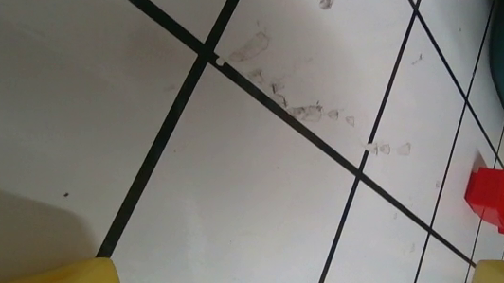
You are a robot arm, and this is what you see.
From the camera's view, which way would the red brick located at column 495, row 199 have to be slid to move it away from the gripper, right or left?
[1] left [2] right
=> [2]
To back away from the red brick located at column 495, row 199, should the gripper move toward the right or left side of the image?
[1] left [2] right
=> [1]
